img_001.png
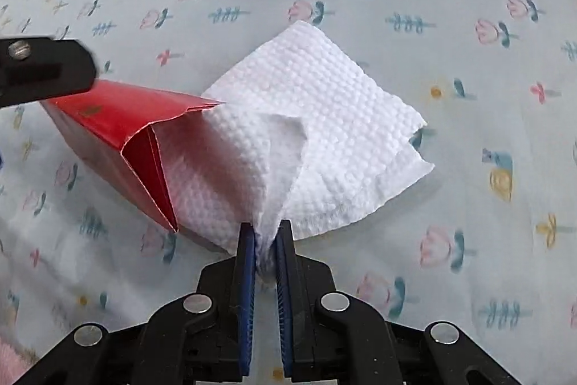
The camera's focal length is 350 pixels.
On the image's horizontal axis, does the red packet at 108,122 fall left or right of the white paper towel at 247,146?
Left
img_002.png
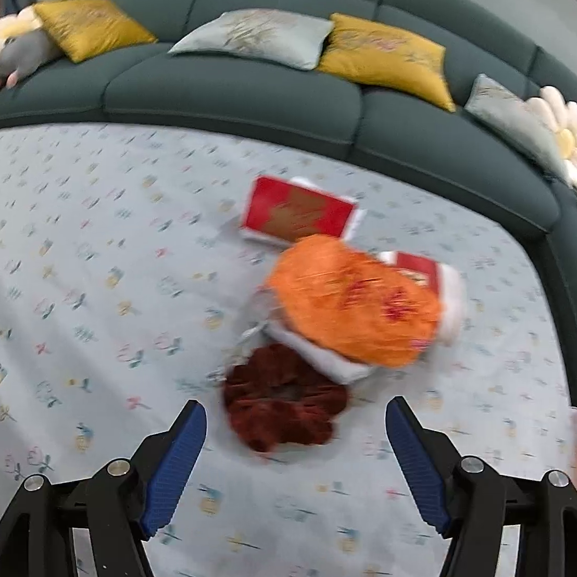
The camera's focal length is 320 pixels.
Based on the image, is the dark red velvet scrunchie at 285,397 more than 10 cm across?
No
